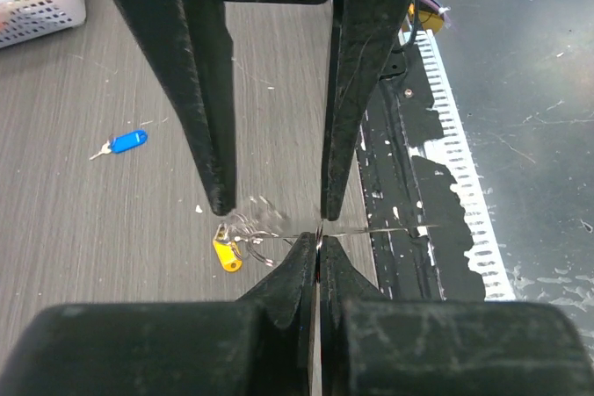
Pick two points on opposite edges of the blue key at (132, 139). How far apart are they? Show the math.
Real size ≈ 4.9 cm
Endpoints: (111, 147), (147, 134)
Size in the image = sqrt((147 - 111)^2 + (147 - 134)^2) = 38 px
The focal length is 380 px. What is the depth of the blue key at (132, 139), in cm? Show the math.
Distance from the camera = focal length * real size / size in the image = 380 * 4.9 / 38 = 49.0 cm
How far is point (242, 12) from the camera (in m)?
0.562
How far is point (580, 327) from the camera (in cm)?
35.3
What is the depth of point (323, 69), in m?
0.505
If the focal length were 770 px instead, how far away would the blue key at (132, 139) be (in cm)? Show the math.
Distance from the camera = focal length * real size / size in the image = 770 * 4.9 / 38 = 99.3 cm
